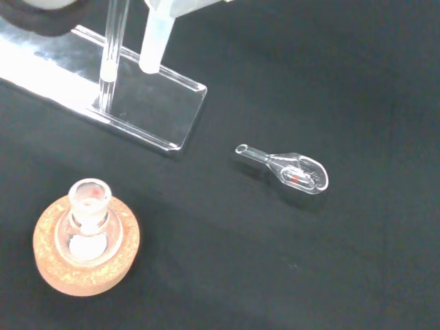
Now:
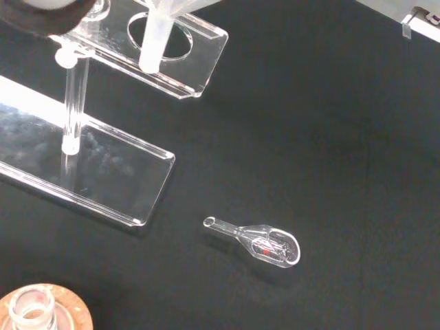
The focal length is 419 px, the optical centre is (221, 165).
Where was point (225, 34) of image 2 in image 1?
out of view
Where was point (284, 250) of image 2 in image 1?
[312, 179]
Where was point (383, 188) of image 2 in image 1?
[408, 128]
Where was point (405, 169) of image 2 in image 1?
[430, 111]
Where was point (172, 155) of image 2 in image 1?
[204, 87]
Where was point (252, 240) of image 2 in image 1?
[282, 169]
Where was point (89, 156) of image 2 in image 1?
[126, 84]
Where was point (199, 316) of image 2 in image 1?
[233, 232]
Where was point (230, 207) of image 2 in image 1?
[260, 138]
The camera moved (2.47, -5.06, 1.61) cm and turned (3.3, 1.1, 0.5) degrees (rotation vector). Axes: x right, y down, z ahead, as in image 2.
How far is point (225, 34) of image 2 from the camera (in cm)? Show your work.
Same point in image 1: out of view, so can't triangulate
Depth ≈ 32.8 cm
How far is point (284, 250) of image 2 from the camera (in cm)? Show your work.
Same point in image 1: (312, 179)
Lens distortion: small
Without the rotation = (312, 179) rotated by (-3.3, -1.1, -0.5) degrees = (304, 202)
Shift in y = 202 - 250 = -48 px
Pixels from centre = 202 - 165 = 37 px
Depth = (focal length · move down - pixels from centre · move ahead) / shift = (419 · (-5.06) - 37 · 1.61) / (-48) = (-2120.14 - 59.57) / (-48) = -2179.71 / (-48) = 45.4 cm
